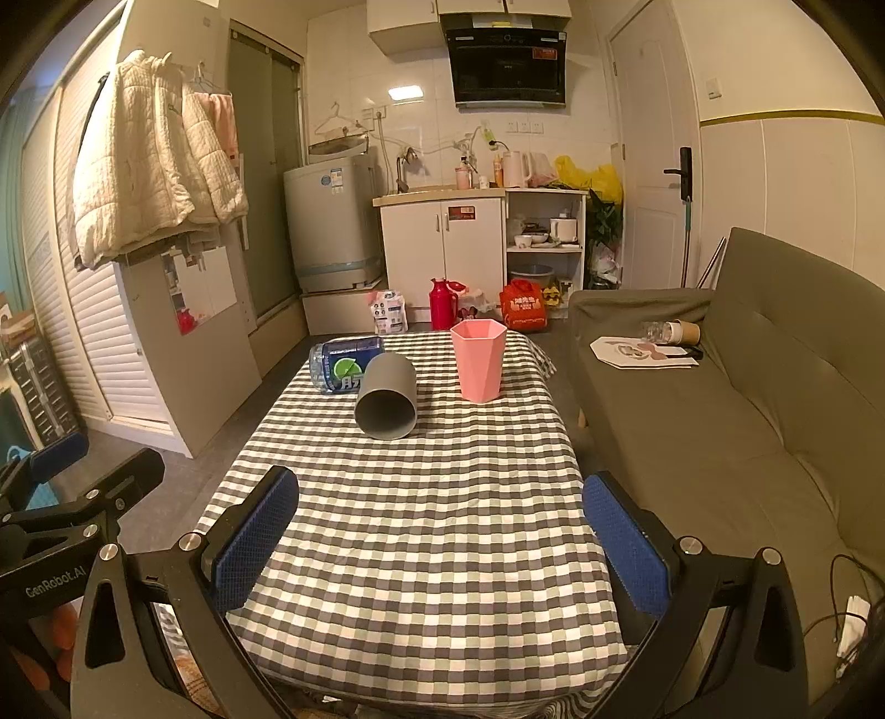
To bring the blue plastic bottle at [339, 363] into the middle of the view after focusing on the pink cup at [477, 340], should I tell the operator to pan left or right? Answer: left
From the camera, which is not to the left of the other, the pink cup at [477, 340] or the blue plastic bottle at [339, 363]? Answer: the pink cup
